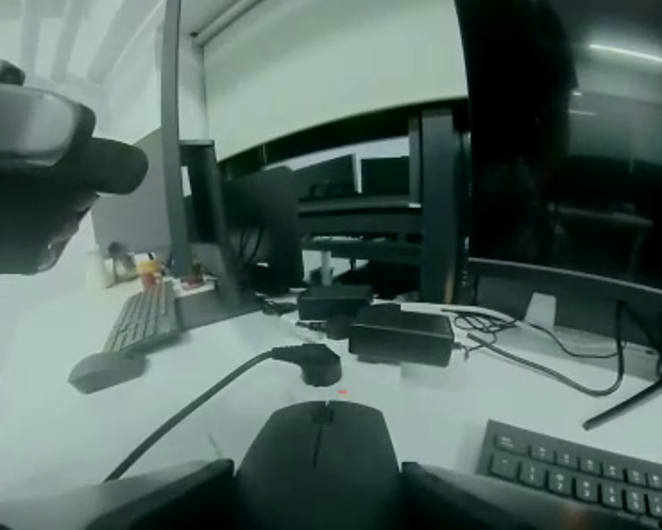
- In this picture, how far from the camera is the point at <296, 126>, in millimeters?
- 861 millimeters
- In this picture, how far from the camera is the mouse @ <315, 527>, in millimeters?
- 59 millimeters
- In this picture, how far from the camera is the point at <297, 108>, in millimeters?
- 845 millimeters
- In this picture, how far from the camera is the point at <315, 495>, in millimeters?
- 73 millimeters
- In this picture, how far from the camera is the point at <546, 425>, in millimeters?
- 168 millimeters
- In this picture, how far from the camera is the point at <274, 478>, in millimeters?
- 80 millimeters
